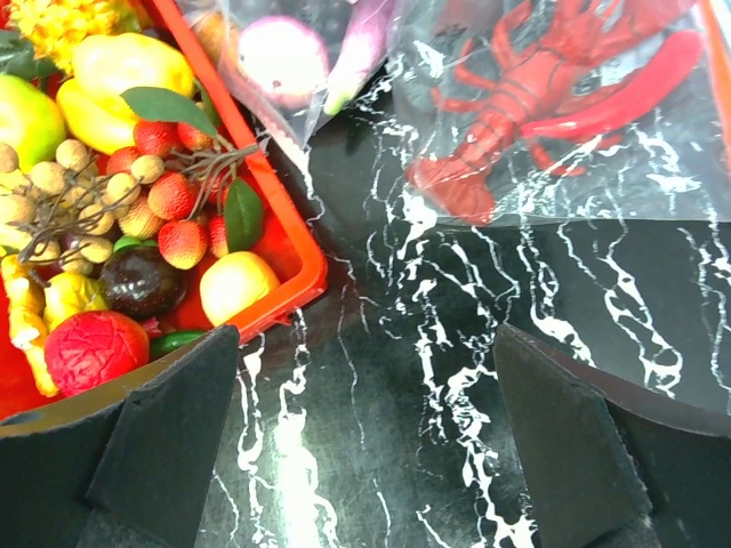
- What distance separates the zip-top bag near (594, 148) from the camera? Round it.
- 36 cm
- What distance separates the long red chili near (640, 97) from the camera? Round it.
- 35 cm
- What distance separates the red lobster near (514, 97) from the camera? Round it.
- 37 cm
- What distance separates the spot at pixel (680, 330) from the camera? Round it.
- 32 cm
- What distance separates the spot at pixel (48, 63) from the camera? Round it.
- 44 cm
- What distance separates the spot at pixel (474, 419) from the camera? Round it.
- 34 cm
